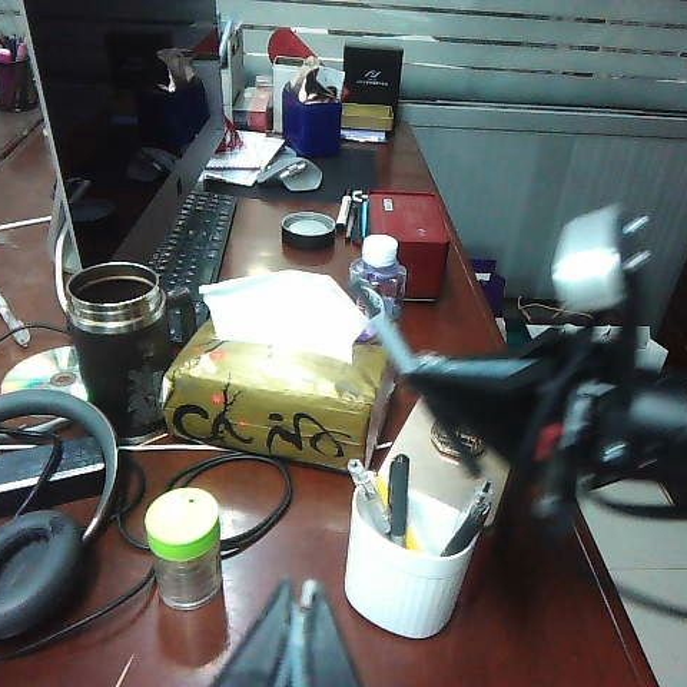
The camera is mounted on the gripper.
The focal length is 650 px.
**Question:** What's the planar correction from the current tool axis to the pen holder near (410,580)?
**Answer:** Right 1.6 inches, down 10.8 inches.

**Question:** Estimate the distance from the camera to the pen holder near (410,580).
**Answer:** 17.4 inches.

